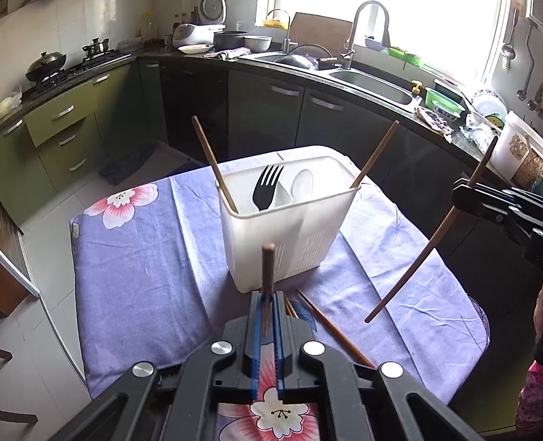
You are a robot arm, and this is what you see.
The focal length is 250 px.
Question: I want to know how far the tabletop at pixel column 137, row 265 is from the camera. Round it.
Answer: 33 centimeters

Question: Tell me how far it is between the spot at column 409, row 246 and the spot at column 335, row 271. Round it.
Answer: 17 centimeters

Question: closer to camera: the spot at column 349, row 269 or the spot at column 243, row 256?
Answer: the spot at column 243, row 256

Question: Can you tell how far the spot at column 335, row 271 is from the camera? Round it.
Answer: 36 centimeters

Question: Depth reading at the spot at column 366, row 203? Round it.
Answer: 47 centimeters

Question: Tell me the distance between the camera and the spot at column 270, row 396. Round it.
Answer: 23 centimeters

Question: From where this photo was taken, how far away is the spot at column 292, row 353? Round it.
Answer: 8 centimeters

Question: At what distance from the camera does the spot at column 409, row 246 appear? Round it.
Answer: 41 centimeters

